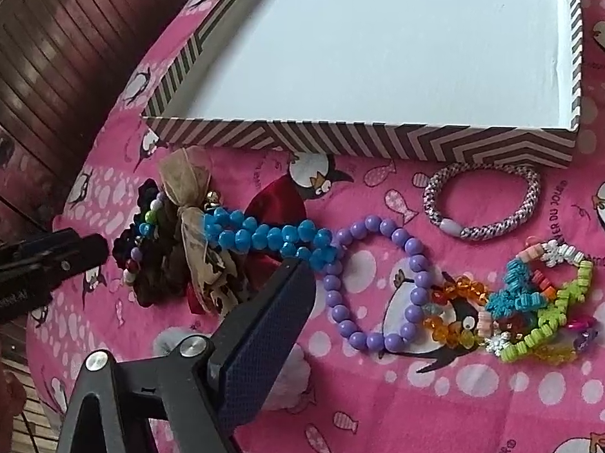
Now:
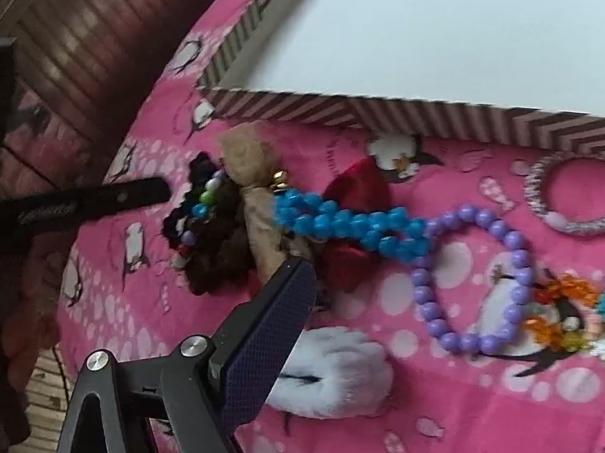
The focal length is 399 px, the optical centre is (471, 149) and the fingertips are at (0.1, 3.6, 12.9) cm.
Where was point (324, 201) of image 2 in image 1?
[246, 217]
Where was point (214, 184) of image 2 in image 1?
[156, 205]
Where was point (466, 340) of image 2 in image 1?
[371, 339]
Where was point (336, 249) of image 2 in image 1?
[257, 260]
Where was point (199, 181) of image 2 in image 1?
[146, 204]
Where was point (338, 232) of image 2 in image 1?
[256, 245]
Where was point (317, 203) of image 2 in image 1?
[241, 219]
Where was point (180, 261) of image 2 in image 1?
[130, 277]
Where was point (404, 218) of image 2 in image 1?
[312, 230]
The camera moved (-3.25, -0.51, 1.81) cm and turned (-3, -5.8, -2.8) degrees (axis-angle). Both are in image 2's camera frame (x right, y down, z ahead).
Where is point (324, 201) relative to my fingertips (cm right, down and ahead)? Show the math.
In image 1: (246, 217)
Lens distortion: too large to triangulate
Depth: about 19.3 cm
Right of the camera: about -7.5 cm
Down from the camera: about 2.6 cm
Offset = (right, down, depth) - fingertips = (-7.5, 2.6, 19.3) - (0.1, 3.6, 12.9) = (-7.6, -1.0, 6.4) cm
Between the fingers? no
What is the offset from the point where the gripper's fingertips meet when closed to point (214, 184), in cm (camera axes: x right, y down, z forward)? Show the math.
In image 1: (156, 205)
Lens distortion: too large to triangulate
Depth: about 20.1 cm
Right of the camera: about -15.3 cm
Down from the camera: about 2.1 cm
Offset = (right, down, depth) - fingertips = (-15.3, 2.1, 20.1) - (0.1, 3.6, 12.9) = (-15.4, -1.5, 7.2) cm
Between the fingers? no
